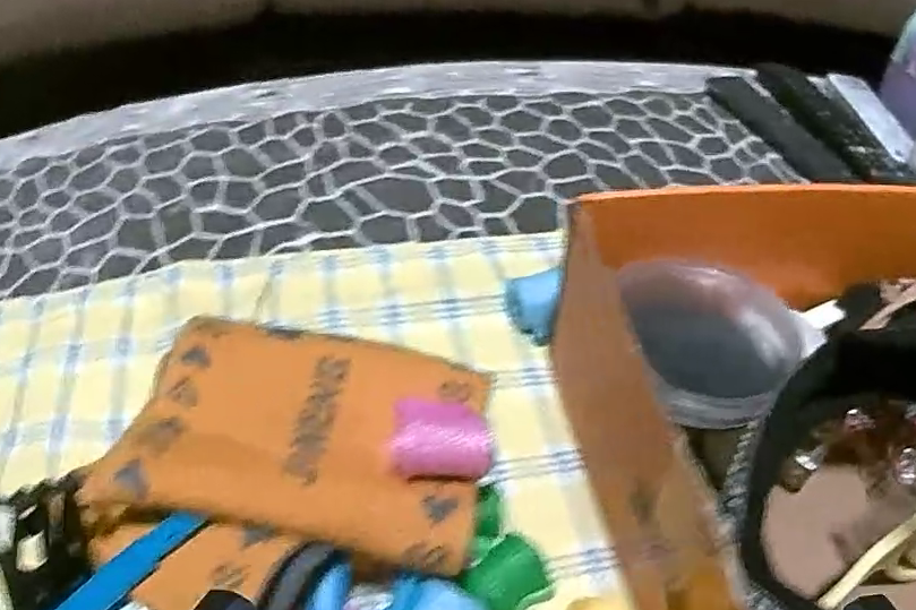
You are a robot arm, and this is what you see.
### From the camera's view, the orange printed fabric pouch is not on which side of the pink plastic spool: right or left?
Right

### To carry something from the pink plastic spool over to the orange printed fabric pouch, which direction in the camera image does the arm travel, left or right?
Left

